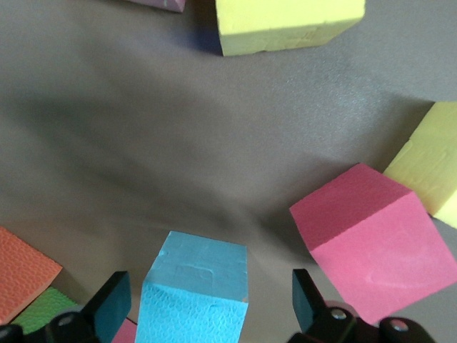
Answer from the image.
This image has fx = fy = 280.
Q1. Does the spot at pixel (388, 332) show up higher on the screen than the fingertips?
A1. no

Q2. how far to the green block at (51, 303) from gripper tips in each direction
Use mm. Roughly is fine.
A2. 125 left, then 45 down, then 41 forward

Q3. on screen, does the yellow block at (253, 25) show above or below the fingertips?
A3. above

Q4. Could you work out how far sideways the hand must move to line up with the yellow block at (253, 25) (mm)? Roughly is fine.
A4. 20 right

